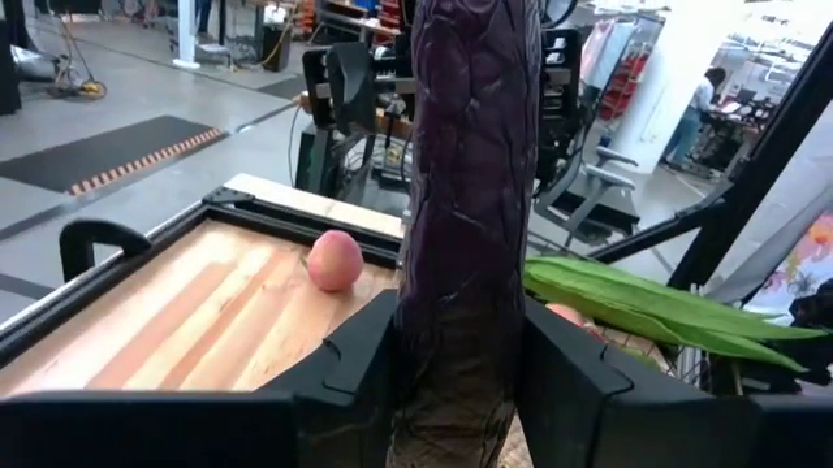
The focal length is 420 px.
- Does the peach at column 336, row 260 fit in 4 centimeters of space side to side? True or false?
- false
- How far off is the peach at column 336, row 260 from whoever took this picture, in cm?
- I'd estimate 55.2 centimeters.
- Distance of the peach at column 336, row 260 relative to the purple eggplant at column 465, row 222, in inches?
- About 19.2 inches.
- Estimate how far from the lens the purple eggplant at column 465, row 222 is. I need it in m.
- Looks like 0.081 meters.
